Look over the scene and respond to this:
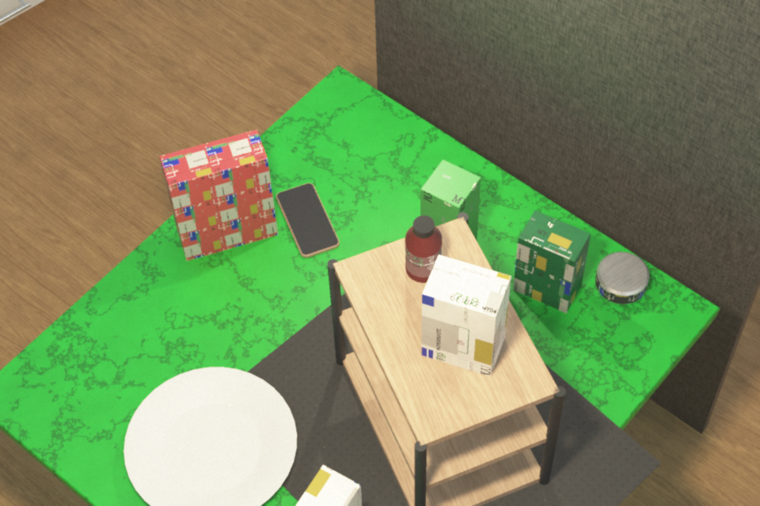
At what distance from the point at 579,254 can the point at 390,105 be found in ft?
1.759

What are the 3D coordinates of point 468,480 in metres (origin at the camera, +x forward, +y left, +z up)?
(2.199, -0.133, -0.343)

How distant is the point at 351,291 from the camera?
206.7 cm

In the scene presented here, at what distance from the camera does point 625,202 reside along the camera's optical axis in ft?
8.433

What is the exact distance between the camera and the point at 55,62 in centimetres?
352.6

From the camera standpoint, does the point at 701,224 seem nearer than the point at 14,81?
Yes

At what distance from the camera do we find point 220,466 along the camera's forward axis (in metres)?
2.229

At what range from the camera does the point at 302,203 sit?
98.26 inches

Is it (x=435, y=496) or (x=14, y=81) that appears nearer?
(x=435, y=496)

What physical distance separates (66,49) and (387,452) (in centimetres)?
172.9

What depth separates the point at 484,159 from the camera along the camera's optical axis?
8.368 feet

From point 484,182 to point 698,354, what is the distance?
22.49 inches

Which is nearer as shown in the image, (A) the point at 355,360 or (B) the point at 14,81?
(A) the point at 355,360

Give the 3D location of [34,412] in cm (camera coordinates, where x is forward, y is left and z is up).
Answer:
(229.4, 54.3, -25.1)

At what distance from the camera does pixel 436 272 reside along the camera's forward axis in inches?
74.47

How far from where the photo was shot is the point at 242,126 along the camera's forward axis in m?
3.407

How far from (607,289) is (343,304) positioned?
429mm
